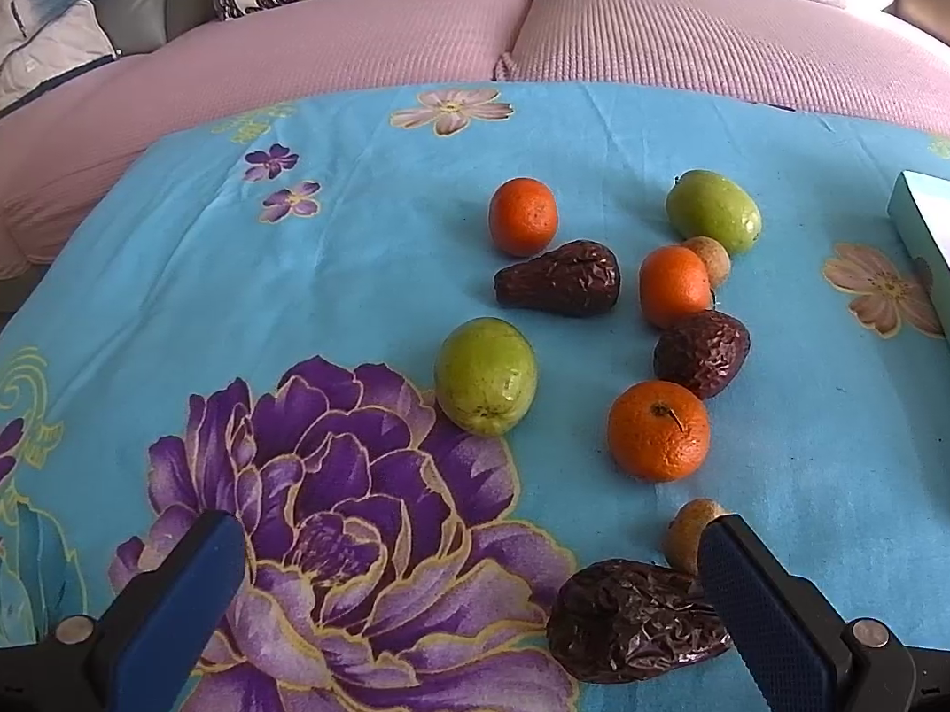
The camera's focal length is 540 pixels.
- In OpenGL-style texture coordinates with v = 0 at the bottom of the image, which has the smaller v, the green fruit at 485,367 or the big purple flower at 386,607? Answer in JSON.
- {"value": "the big purple flower"}
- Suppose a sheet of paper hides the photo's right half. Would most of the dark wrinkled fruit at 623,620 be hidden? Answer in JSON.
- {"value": "yes"}
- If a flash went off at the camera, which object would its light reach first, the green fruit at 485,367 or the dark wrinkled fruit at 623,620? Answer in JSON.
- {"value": "the dark wrinkled fruit"}
